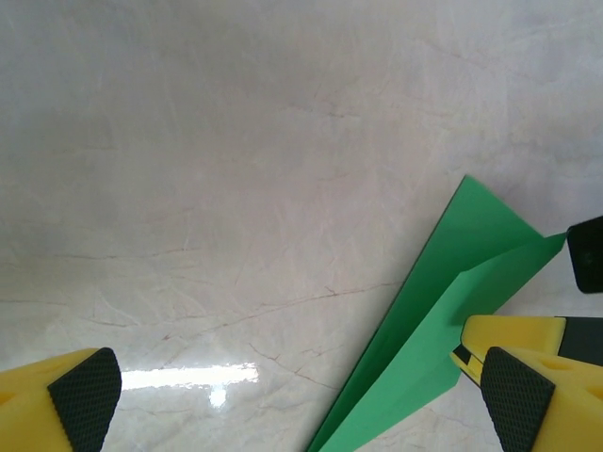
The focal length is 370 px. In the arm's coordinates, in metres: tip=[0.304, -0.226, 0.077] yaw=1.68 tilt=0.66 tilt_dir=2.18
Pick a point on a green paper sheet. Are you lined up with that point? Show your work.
Green paper sheet: at (482, 251)
Going straight down, the gripper lands at: (212, 300)
Error right in the picture ~ 0.155 m
Error up in the picture ~ 0.002 m
Picture right, in the arm's axes = (cos(yaw), sin(yaw)) = (cos(1.68), sin(1.68)) = (-0.109, 0.994)
Picture up, in the arm's axes = (-sin(yaw), cos(yaw)) = (-0.994, -0.109)
Move = error right * picture right + error up * picture up = 0.155 * (-0.109, 0.994) + 0.002 * (-0.994, -0.109) = (-0.019, 0.154) m
Goal = tip + move = (0.304, -0.226) + (-0.019, 0.154) = (0.285, -0.072) m
Distance to move = sqrt((-0.019)**2 + 0.154**2) = 0.155 m
Lined up (within 0.02 m)? 0.155 >= 0.02, so no
